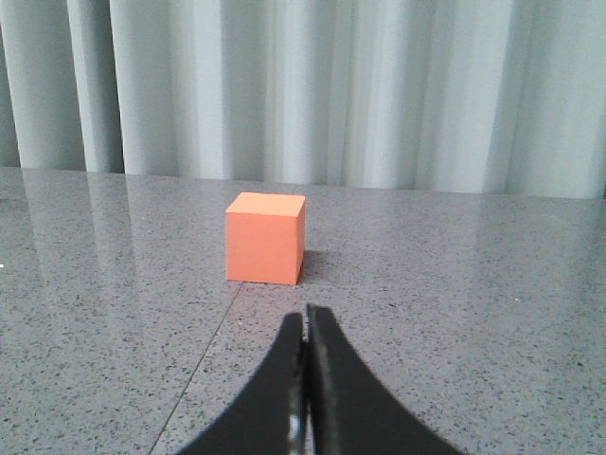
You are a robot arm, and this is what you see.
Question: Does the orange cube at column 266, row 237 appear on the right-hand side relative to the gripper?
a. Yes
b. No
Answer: b.

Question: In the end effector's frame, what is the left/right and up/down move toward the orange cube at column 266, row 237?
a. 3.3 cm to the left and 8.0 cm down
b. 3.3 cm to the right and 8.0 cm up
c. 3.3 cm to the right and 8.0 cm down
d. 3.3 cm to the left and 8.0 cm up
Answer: a.

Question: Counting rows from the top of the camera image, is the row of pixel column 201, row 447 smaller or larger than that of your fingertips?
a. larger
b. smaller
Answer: a.

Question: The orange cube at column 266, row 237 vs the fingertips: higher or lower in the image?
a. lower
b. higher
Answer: b.

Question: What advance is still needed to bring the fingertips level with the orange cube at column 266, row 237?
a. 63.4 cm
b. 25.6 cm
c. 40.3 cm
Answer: b.

